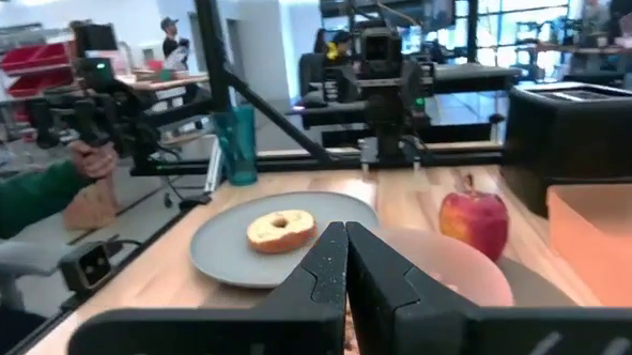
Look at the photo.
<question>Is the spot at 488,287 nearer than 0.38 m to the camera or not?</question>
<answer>Yes.</answer>
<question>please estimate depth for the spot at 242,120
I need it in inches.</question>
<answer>28.1 in.</answer>
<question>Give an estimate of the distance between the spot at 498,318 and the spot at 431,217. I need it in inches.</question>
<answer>20.3 in.</answer>
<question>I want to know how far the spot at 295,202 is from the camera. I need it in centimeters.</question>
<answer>60.0 cm.</answer>
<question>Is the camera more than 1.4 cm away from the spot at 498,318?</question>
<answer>Yes.</answer>
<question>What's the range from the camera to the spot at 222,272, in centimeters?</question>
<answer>42.4 cm.</answer>
